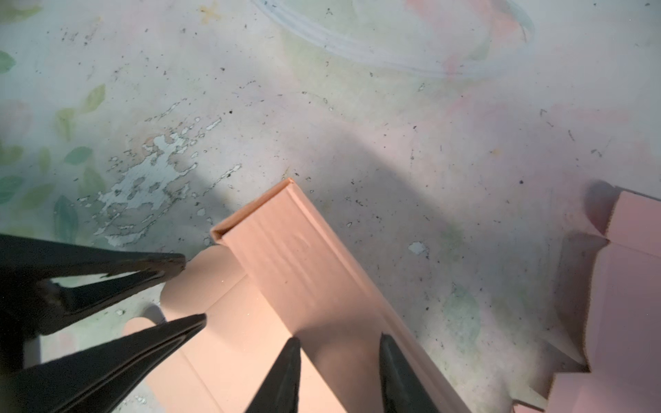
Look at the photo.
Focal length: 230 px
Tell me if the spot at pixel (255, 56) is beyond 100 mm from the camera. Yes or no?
Yes.

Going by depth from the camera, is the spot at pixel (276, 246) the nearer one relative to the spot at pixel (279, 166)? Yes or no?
Yes.

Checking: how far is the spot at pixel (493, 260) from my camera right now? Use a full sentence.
The spot at pixel (493, 260) lies at roughly 200 mm from the camera.

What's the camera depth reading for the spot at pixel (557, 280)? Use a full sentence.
From where the picture was taken, the spot at pixel (557, 280) is about 196 mm away.

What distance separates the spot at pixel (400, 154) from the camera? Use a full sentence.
From the lens, the spot at pixel (400, 154) is about 211 mm away.

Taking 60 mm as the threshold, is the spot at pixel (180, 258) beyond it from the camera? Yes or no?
Yes.

